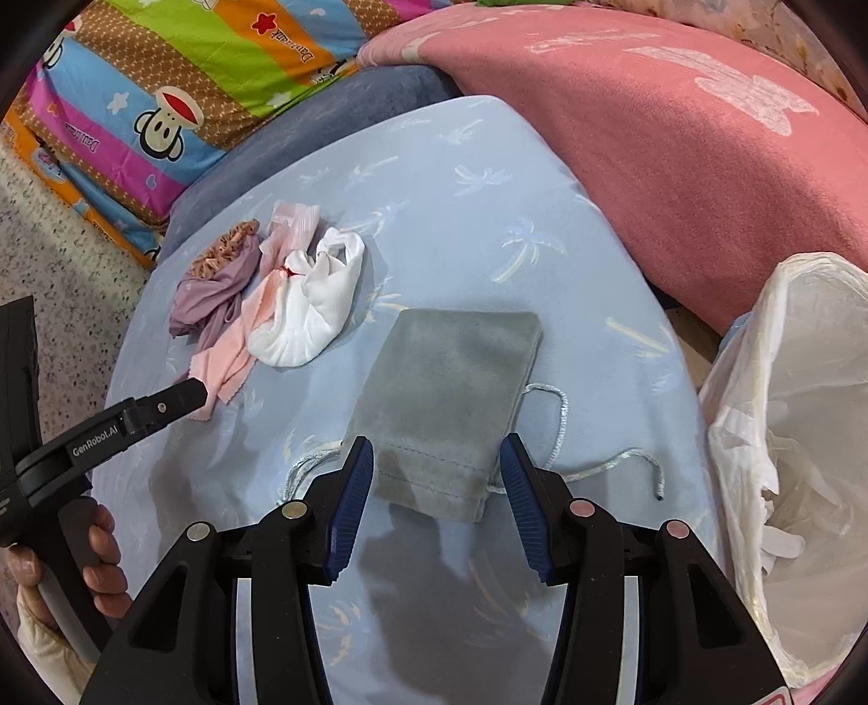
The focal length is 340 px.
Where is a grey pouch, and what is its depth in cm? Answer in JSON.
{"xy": [451, 390], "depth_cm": 14.1}
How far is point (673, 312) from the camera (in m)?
0.35
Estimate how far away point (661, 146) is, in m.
0.21
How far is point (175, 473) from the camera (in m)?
0.20
